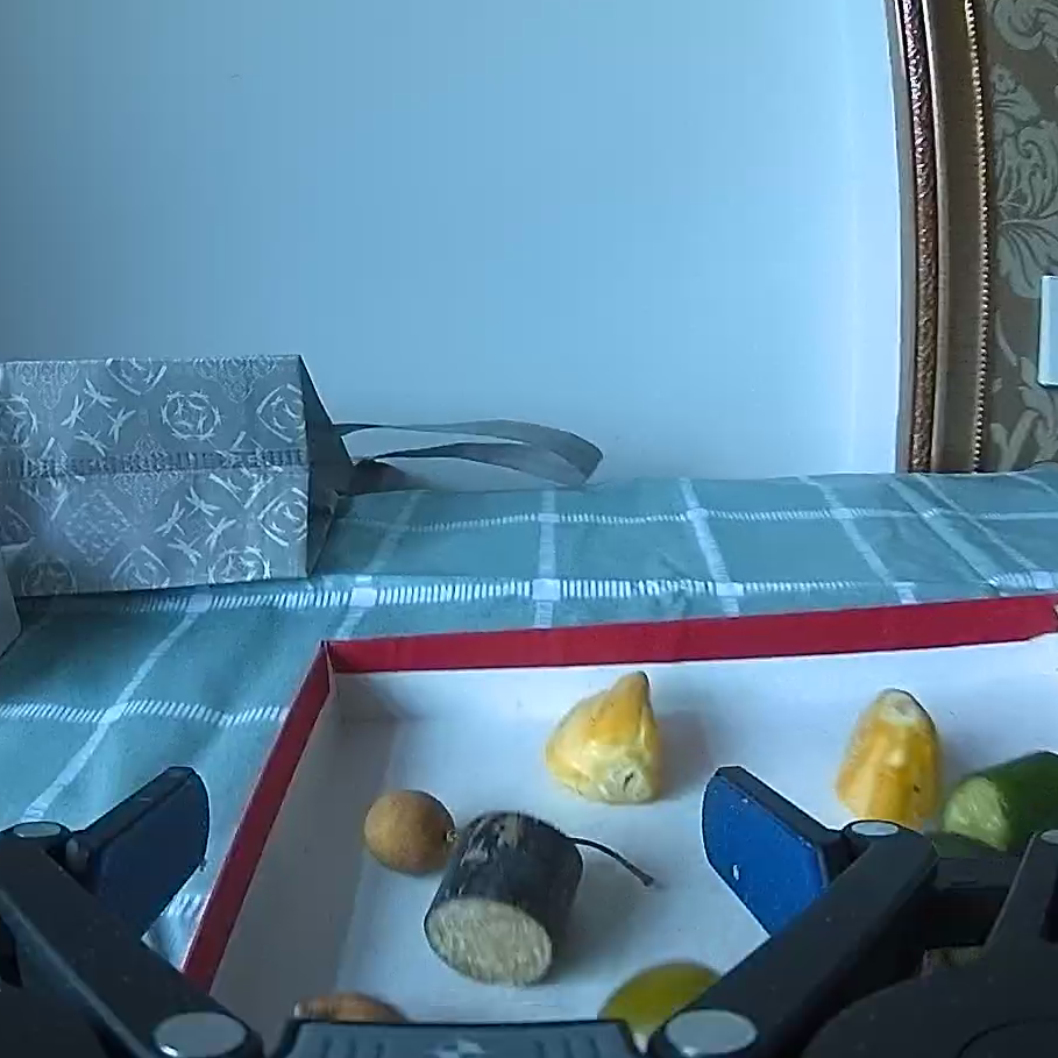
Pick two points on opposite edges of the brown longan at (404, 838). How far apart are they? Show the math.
Physical span ≈ 2.5 cm
Edge pixels: (390, 870), (425, 793)
Span in pixels = sqrt((425 - 390)^2 + (870 - 793)^2) = 85 px
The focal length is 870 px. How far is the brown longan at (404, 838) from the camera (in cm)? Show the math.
Depth = focal length * physical span / span in pixels = 870 * 2.5 / 85 = 25.6 cm
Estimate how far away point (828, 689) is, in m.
0.305
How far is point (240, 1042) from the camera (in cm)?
5.9
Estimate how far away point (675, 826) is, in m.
0.256
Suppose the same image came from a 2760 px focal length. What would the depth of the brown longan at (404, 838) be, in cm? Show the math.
Depth = focal length * physical span / span in pixels = 2760 * 2.5 / 85 = 81.2 cm
